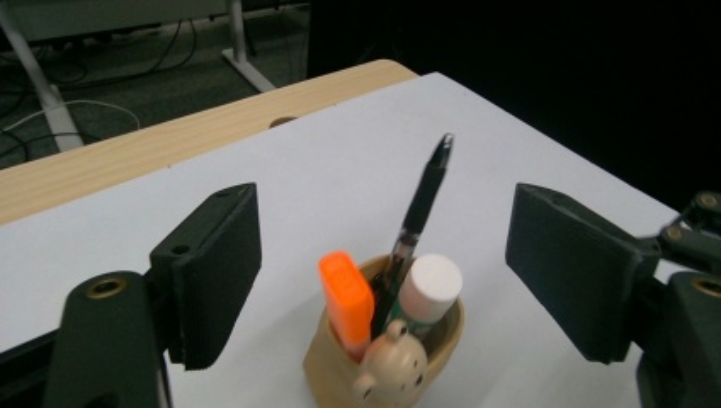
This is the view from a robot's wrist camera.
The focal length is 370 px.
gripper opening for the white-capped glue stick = 0.025 metres
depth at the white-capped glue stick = 0.171 metres
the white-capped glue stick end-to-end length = 0.037 metres
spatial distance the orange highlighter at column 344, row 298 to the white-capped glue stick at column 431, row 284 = 0.047 metres
